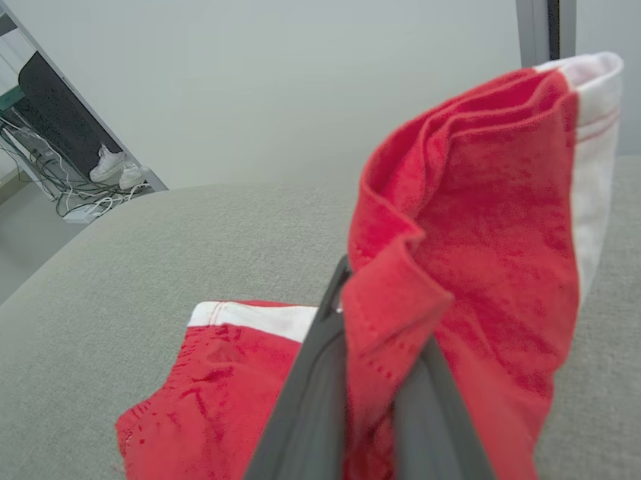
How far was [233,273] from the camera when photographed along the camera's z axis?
32.0cm

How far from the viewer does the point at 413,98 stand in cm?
57.7

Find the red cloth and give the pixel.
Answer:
[490,233]

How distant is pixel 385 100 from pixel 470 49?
6.18 inches

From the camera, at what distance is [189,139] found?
932 mm

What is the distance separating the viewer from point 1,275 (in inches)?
67.89

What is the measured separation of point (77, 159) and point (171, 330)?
5.687 ft

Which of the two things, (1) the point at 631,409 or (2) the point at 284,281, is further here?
(2) the point at 284,281

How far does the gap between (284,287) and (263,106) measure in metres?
0.553

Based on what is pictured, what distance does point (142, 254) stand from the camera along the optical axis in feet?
1.393

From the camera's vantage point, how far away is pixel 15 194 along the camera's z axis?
2.464 m

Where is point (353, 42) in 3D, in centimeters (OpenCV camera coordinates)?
(4.9, -29.8, 55.8)

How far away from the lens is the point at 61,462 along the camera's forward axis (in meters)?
0.251

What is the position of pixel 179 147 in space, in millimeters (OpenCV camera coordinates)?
(-348, -230, 980)

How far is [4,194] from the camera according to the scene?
2.429m

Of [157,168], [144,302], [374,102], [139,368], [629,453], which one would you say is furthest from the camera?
[157,168]

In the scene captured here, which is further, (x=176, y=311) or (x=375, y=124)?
(x=375, y=124)

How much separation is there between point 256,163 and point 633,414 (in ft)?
2.747
